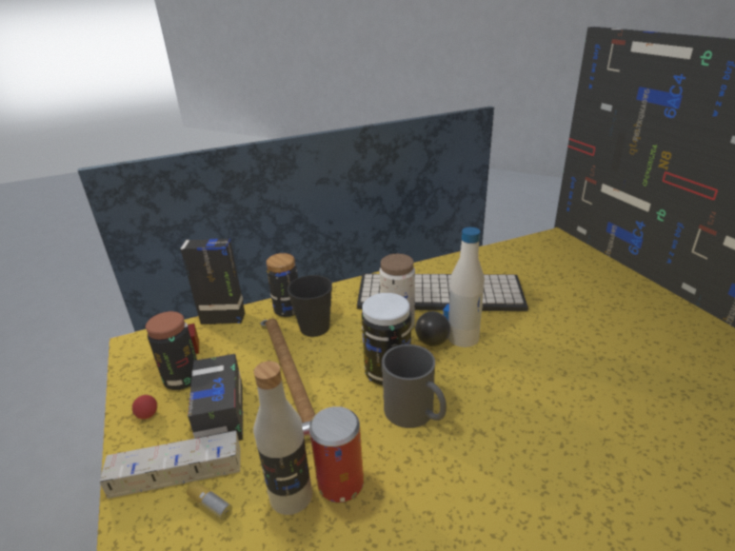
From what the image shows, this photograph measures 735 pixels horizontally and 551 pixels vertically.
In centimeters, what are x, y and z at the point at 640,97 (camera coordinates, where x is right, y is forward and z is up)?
(56.7, 104.3, 37.0)

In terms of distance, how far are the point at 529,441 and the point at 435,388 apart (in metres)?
0.169

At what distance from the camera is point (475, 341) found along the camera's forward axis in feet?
3.128

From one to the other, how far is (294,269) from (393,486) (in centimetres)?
47.9

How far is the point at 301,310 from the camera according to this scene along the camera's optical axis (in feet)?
3.142

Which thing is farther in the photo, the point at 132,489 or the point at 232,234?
the point at 232,234

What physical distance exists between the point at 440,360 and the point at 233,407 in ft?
1.253

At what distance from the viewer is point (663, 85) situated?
0.990 m

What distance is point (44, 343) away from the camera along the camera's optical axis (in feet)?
8.086

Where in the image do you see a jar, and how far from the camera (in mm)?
[171, 349], 832 mm

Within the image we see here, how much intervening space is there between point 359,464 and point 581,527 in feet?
0.962

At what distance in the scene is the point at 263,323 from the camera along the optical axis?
103.3 centimetres

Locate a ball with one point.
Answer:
(432, 328)

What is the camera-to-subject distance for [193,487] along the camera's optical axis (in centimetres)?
68.8

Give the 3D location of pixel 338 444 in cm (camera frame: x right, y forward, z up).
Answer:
(-3.6, 61.9, -21.0)

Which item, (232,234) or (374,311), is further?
(232,234)

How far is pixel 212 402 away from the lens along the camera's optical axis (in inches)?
29.73

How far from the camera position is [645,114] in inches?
41.01

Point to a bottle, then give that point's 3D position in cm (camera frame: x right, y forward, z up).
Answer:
(281, 443), at (-10.4, 59.9, -20.3)

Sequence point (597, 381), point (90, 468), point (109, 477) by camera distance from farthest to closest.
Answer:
point (90, 468), point (597, 381), point (109, 477)
